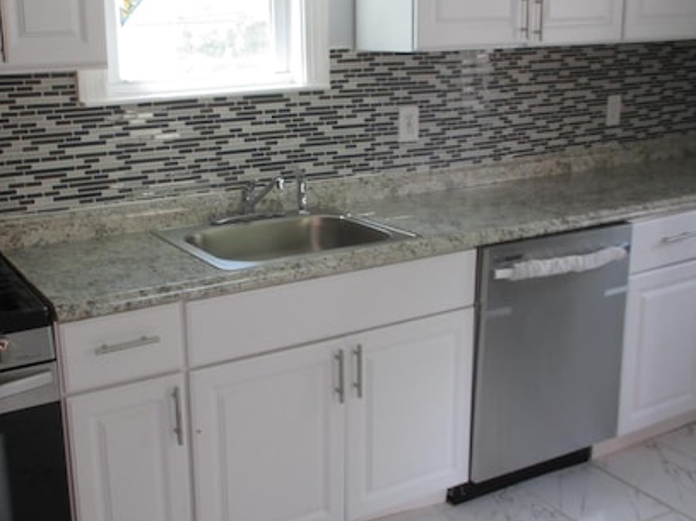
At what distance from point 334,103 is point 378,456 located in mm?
1130

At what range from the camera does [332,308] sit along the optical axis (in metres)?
2.27

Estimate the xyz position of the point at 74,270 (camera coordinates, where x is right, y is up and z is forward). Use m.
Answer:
(-0.68, -0.03, 2.13)

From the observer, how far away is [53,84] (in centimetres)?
234

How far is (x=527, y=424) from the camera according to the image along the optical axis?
271cm

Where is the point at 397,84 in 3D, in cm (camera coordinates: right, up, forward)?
(17, 59, 296)

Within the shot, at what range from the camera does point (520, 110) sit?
3281mm

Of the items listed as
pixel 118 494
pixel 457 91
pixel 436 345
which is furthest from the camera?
pixel 457 91

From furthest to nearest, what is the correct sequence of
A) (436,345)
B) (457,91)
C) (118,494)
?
1. (457,91)
2. (436,345)
3. (118,494)

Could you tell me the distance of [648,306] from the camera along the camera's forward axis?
115 inches

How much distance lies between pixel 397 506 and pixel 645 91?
2.04 metres

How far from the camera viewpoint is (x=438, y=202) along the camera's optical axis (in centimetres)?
290

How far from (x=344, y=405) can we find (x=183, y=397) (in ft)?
1.56

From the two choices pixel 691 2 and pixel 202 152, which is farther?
pixel 691 2

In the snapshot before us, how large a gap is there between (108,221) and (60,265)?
12.6 inches

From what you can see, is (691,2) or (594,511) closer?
(594,511)

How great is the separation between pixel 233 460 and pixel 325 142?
1.12m

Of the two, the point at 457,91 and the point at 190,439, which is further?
the point at 457,91

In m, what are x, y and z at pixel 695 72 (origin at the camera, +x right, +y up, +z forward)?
(1.46, 0.80, 3.81)

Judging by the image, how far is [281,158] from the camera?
109 inches

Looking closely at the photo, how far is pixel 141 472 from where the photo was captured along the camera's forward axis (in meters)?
2.06

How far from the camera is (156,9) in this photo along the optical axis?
2.54 metres

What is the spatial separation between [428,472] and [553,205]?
92cm
